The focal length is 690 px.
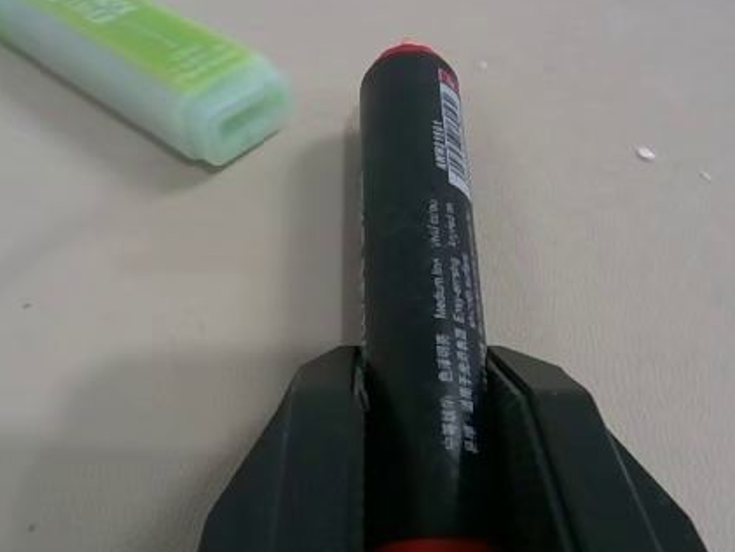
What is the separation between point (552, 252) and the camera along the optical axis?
126 mm

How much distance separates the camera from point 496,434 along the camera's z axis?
0.083 m

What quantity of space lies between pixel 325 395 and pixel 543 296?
5.8 centimetres

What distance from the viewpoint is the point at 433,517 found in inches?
2.94

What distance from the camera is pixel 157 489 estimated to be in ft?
0.320

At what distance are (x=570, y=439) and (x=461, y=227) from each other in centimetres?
4.6

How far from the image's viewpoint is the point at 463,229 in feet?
0.348

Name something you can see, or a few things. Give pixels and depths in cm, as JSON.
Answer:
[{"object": "red marker", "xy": [425, 343], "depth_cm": 8.9}]

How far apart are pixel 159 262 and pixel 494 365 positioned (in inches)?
2.65

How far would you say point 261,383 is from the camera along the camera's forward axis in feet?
0.358

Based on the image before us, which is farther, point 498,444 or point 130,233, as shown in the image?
point 130,233

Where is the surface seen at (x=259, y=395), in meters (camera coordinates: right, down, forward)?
(-0.017, 0.019, 0.108)

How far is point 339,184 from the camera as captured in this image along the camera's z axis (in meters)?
0.138

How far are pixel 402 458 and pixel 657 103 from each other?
0.111 meters

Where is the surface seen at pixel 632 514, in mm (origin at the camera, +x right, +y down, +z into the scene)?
(24, 22, 61)

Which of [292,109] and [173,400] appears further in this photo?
[292,109]

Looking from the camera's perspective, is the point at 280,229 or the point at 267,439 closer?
the point at 267,439

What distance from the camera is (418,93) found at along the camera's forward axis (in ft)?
0.400
